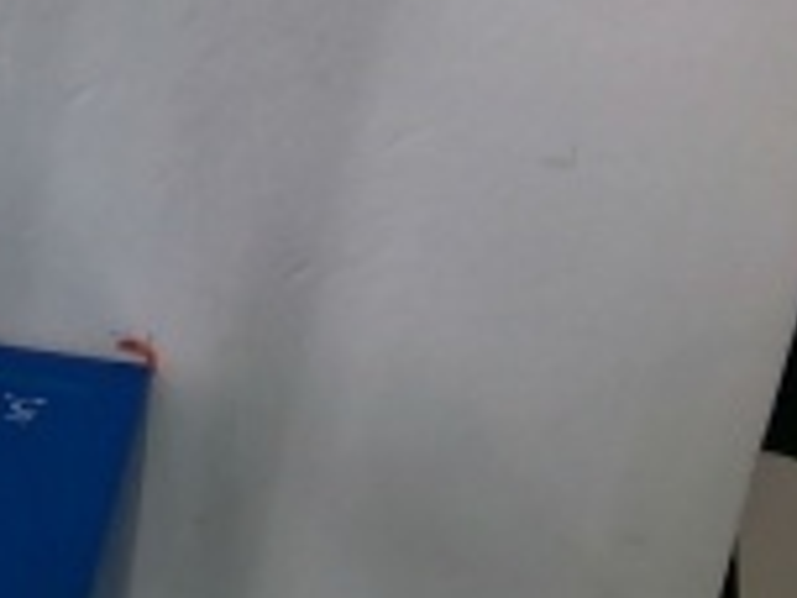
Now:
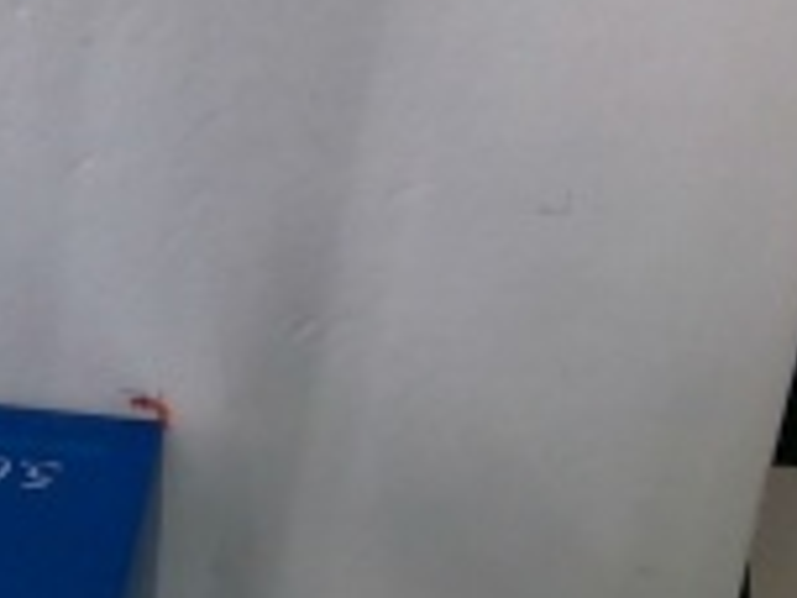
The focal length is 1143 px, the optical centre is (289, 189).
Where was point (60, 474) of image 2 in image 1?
[43, 409]
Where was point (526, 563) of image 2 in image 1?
[514, 528]
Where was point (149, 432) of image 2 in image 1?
[136, 376]
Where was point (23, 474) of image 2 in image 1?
[6, 407]
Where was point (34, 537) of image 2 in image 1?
[16, 468]
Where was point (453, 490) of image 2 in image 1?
[443, 449]
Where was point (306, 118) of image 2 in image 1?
[311, 57]
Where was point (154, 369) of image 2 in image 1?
[143, 311]
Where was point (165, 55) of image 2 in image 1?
out of view
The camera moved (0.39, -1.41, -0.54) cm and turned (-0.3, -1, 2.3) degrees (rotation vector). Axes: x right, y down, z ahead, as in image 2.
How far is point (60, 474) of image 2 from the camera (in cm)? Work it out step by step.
Same point in image 1: (43, 409)
Lens distortion: small
Corrected for the turn = (43, 409) rotated by (0.3, 1, -2.3) degrees = (73, 411)
Disparity in y = 411 - 474 = -63 px
Pixels from centre = 411 - 189 = 222 px
Depth = (focal length * move down - pixels from centre * move ahead) / disparity = (1143 * (-1.41) - 222 * (-0.54)) / (-63) = (-1611.63 - (-119.88)) / (-63) = -1491.75 / (-63) = 23.7 cm
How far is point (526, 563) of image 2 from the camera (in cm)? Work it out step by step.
Same point in image 1: (514, 528)
Lens distortion: small
Corrected for the turn = (514, 528) rotated by (0.3, 1, -2.3) degrees = (548, 513)
Disparity in y = 513 - 563 = -50 px
Pixels from centre = 513 - 189 = 324 px
Depth = (focal length * move down - pixels from centre * move ahead) / disparity = (1143 * (-1.41) - 324 * (-0.54)) / (-50) = (-1611.63 - (-174.96)) / (-50) = -1436.67 / (-50) = 28.7 cm
